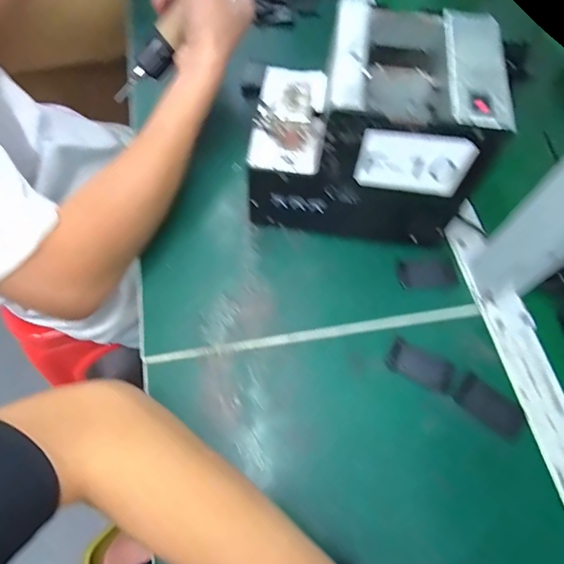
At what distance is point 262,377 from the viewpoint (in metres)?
0.339

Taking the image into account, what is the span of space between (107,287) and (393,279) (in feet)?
0.842

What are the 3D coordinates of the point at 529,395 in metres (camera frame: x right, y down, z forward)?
(0.204, 0.094, 0.342)

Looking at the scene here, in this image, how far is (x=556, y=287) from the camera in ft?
1.272

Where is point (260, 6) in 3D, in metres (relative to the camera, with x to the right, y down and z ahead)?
(-0.029, -0.362, 0.548)

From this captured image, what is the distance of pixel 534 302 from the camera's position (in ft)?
1.267

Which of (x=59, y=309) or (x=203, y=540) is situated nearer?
(x=203, y=540)

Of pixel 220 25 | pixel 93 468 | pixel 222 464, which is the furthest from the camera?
pixel 220 25

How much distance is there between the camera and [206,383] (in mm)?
337

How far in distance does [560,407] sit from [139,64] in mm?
503

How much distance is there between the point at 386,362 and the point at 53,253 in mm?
274

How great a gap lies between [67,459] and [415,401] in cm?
25.2

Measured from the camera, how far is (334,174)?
33.0 cm

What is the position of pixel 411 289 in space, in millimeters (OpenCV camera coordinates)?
(122, 7, 389)

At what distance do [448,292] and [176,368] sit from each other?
0.836ft

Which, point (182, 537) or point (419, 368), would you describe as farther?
point (419, 368)

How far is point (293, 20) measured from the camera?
0.568 m

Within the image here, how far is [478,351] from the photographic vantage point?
351 millimetres

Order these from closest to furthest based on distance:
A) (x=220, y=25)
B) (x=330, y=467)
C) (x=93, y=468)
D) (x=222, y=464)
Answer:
(x=93, y=468)
(x=222, y=464)
(x=330, y=467)
(x=220, y=25)

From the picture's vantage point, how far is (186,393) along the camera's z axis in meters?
0.333

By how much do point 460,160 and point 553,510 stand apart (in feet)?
0.872

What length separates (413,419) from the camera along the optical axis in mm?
331
